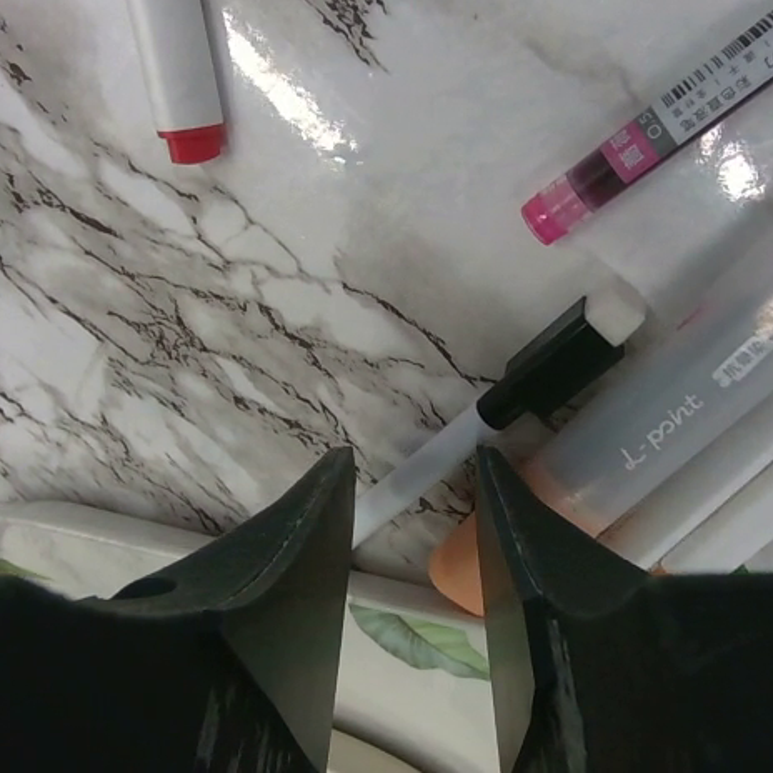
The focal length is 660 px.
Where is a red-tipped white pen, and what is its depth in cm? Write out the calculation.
Pixel: (177, 75)
Edges: (142, 72), (213, 58)
Apparent span = √((213 - 142)² + (72 - 58)²) = 72 px
True span ≈ 1.3 cm
Depth = focal length · true span / apparent span = 660 · 1.3 / 72 = 11.9 cm
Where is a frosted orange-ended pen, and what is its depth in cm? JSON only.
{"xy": [703, 422], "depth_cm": 13.1}
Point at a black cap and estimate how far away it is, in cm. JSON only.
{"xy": [562, 360], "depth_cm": 13.2}
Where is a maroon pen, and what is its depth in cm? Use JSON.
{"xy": [703, 99], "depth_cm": 10.8}
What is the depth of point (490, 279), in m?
0.139
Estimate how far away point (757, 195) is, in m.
0.121
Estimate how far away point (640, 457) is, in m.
0.134
